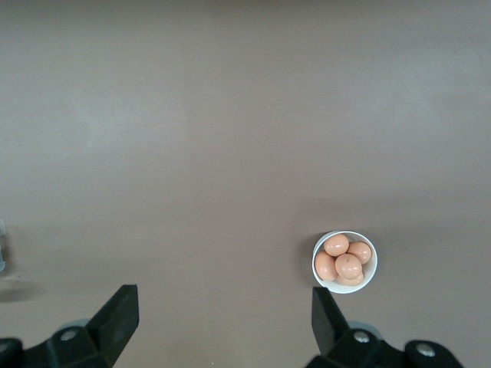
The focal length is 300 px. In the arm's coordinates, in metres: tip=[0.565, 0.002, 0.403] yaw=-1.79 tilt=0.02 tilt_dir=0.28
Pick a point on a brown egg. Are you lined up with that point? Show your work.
Brown egg: at (336, 245)
Going straight down, the gripper lands at: (241, 195)
Gap right in the image ~ 0.169 m
Gap up in the image ~ -0.088 m
Image right, in the arm's axes = (cos(yaw), sin(yaw)) = (cos(-1.79), sin(-1.79)) = (-0.217, -0.976)
Image up, in the arm's axes = (-sin(yaw), cos(yaw)) = (0.976, -0.217)
Move = gap right * image right + gap up * image up = 0.169 * (-0.217, -0.976) + (-0.088) * (0.976, -0.217) = (-0.123, -0.146) m
New position = tip + move = (0.565, 0.002) + (-0.123, -0.146) = (0.442, -0.144) m
Distance to move = sqrt((-0.123)**2 + (-0.146)**2) = 0.191 m
Lined up (within 0.02 m)? 0.191 >= 0.02, so no
